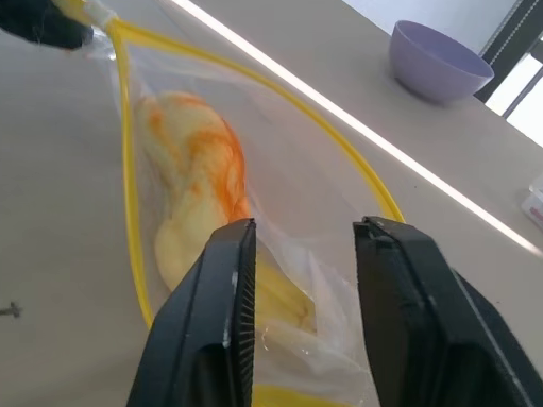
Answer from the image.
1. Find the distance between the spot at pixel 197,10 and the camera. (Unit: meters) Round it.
0.46 meters
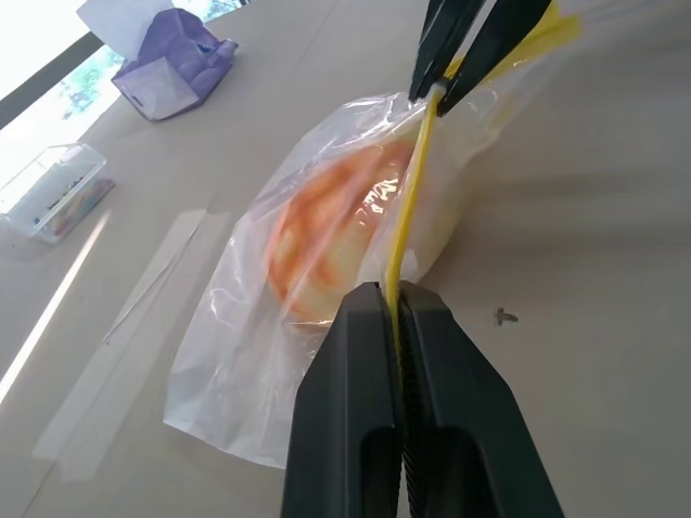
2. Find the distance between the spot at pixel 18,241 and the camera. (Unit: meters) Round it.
0.45 meters
